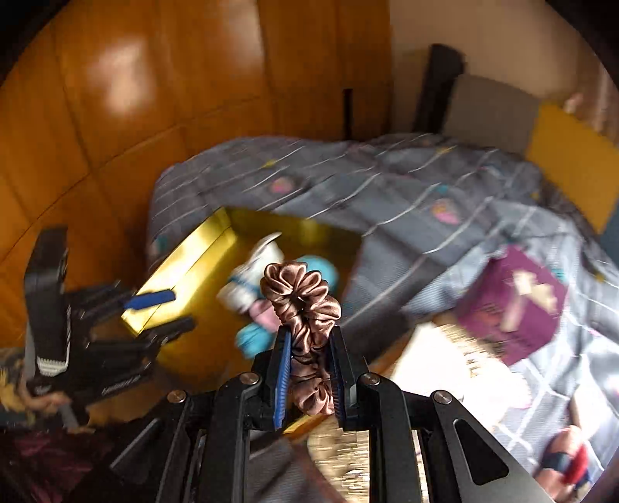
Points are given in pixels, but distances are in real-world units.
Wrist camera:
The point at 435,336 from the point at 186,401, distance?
Between the point at 435,336 and the point at 186,401, the distance is 15.7 centimetres.
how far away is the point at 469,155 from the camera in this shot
The camera sees the point at 469,155 at a depth of 51.8 centimetres.
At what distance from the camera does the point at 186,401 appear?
The point at 186,401 sits 6.3 centimetres from the camera.
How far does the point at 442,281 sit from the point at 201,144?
Taking depth into account, the point at 201,144 and the point at 442,281 are 93.2 centimetres apart.
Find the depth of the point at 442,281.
The depth of the point at 442,281 is 29.5 centimetres.
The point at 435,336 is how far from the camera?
The distance between the lens and the point at 435,336 is 14.8 centimetres.
